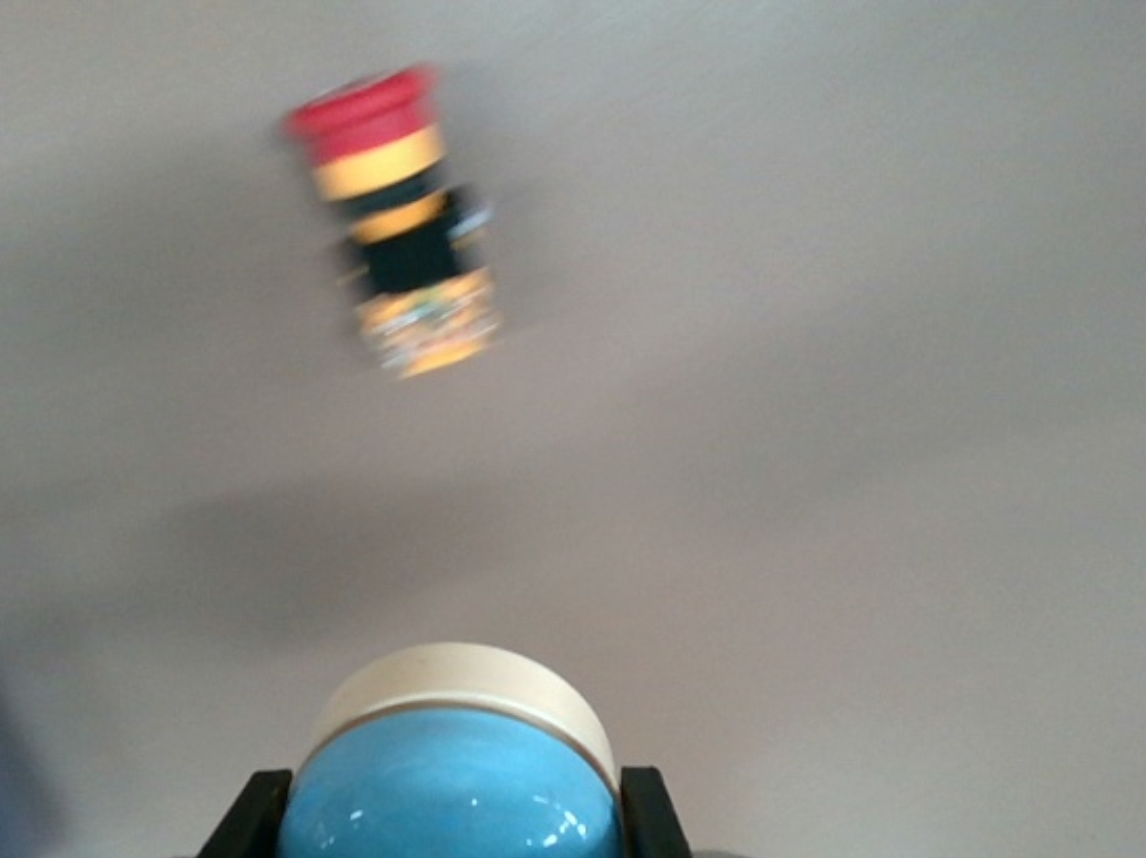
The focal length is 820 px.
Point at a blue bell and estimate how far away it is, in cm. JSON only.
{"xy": [450, 840], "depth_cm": 12.1}
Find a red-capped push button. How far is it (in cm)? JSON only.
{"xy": [393, 217], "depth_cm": 21.9}
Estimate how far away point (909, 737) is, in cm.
36.8
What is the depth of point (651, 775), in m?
0.149
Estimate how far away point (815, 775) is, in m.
0.372
